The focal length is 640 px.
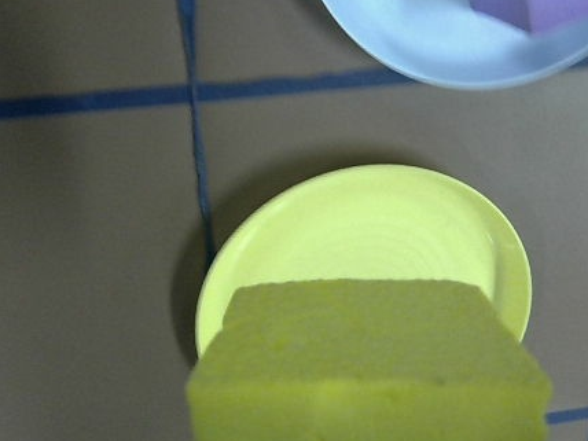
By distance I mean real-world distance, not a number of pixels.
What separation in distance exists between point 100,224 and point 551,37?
0.25m

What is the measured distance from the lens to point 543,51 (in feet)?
1.03

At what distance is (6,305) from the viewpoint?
1.145 ft

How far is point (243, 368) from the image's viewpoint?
116mm

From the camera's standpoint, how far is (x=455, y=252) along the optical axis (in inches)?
14.41

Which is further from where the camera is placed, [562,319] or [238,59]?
[562,319]

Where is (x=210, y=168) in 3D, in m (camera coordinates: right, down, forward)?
(-0.043, -0.027, 0.330)

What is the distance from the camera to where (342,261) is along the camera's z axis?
0.36 m

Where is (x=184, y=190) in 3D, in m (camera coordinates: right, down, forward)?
(-0.057, -0.016, 0.332)

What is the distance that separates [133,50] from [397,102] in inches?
5.30

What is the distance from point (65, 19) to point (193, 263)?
5.49 inches

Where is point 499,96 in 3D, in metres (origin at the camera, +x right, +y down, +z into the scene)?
(0.109, -0.066, 0.333)

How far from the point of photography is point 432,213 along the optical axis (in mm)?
353

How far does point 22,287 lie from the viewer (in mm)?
345

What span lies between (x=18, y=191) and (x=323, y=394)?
0.26 m

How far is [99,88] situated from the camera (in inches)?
12.06

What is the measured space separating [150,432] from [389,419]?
31.7cm

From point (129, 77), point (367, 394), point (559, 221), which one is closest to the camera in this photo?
point (367, 394)

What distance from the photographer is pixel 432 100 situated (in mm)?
329

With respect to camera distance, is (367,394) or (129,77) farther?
(129,77)

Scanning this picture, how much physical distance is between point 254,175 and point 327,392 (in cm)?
23.3

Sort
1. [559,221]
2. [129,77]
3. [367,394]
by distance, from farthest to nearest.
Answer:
[559,221] → [129,77] → [367,394]
